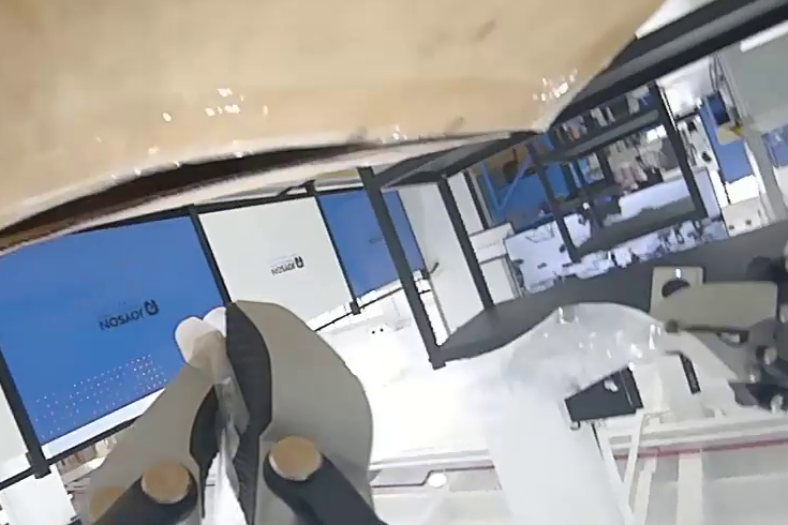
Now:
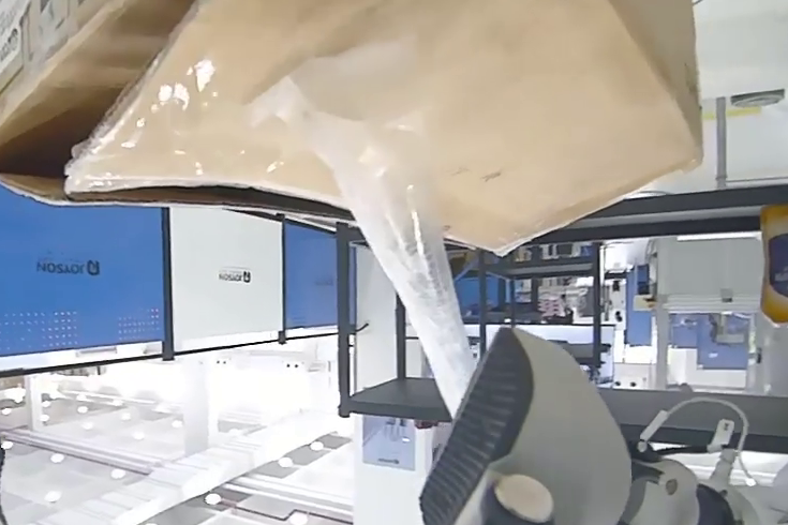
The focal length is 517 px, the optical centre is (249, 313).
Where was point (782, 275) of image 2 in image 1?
out of view
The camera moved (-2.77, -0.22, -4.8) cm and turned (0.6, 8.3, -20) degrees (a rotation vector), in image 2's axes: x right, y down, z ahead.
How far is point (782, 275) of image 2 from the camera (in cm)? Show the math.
Same point in image 1: out of view, so can't triangulate
Depth ~ 67.6 cm
